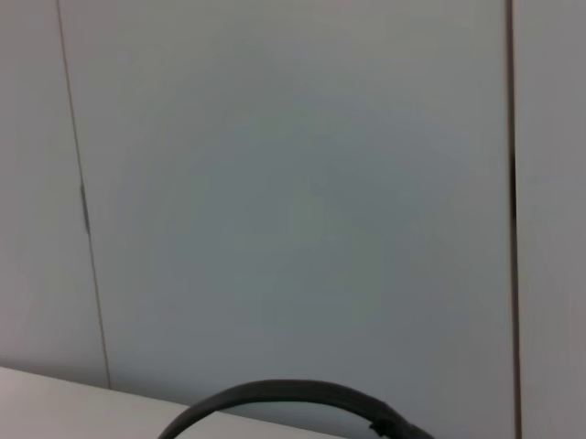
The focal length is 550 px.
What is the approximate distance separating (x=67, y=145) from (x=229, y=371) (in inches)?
9.53

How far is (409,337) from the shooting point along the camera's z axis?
0.373 meters

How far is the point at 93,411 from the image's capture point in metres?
0.471

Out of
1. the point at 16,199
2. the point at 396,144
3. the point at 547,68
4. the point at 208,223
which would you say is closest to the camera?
the point at 547,68

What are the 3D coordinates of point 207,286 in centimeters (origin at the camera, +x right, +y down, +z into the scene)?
(-7.4, 5.3, 44.7)

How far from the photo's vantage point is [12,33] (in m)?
0.498

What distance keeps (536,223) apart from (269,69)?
0.198m

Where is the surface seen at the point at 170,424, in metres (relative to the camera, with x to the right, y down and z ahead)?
(-0.101, 0.161, 0.439)

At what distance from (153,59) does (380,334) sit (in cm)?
26.6

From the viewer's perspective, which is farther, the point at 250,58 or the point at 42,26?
the point at 42,26

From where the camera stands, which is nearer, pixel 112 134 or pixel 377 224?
pixel 377 224

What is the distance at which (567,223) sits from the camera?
314 mm

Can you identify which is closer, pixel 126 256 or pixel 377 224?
pixel 377 224

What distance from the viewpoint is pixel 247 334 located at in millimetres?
437

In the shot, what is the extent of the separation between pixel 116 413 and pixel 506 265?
33.1cm

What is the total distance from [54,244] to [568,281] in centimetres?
43.5

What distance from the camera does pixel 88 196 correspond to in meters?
0.490

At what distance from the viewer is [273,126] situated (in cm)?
38.9

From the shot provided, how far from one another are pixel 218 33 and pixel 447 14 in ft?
0.528

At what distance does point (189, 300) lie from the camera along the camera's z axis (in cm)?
45.8

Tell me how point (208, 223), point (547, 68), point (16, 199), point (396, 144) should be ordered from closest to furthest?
1. point (547, 68)
2. point (396, 144)
3. point (208, 223)
4. point (16, 199)

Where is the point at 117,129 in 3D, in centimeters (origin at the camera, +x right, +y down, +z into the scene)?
(-14.9, -7.5, 45.9)

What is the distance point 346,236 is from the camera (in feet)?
1.247
